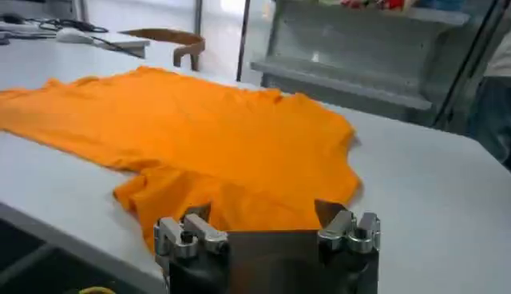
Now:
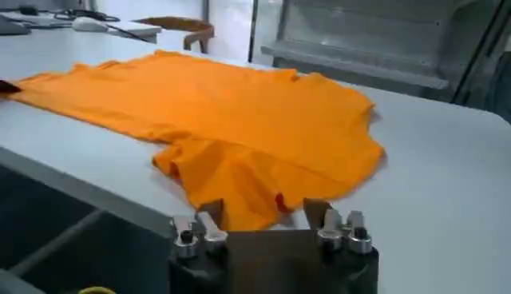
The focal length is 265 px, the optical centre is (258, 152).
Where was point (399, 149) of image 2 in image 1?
[377, 179]
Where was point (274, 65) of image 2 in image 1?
[262, 83]
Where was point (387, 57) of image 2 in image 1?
[374, 76]
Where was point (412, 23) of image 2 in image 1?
[398, 45]
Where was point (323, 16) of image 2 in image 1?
[313, 34]
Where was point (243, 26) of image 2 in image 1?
[234, 40]
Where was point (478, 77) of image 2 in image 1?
[460, 100]
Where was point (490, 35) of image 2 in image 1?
[470, 61]
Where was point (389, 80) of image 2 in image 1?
[376, 98]
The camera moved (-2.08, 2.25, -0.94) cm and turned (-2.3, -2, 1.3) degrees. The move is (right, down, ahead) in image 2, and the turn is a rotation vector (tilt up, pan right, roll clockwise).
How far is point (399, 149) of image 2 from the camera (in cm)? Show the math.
In image 1: (377, 179)
Lens distortion: small
With the camera's turn undone = (377, 179) rotated by (2.3, 2, -1.3) degrees = (388, 166)
Shift in y = 166 - 149 = 17 px
Pixels from centre = 166 - 152 = 14 px
Depth = (focal length · move down - pixels from centre · move ahead) / shift = (265 · 2.25 - 14 · (-0.94)) / 17 = (596.25 - (-13.16)) / 17 = 609.41 / 17 = 35.8 cm
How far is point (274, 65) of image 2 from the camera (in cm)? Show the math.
In image 1: (262, 83)
Lens distortion: small
With the camera's turn undone = (262, 83) rotated by (2.3, 2, -1.3) degrees = (270, 71)
Shift in y = 71 - 65 = 6 px, too small to triangulate
Depth ≈ 178.3 cm
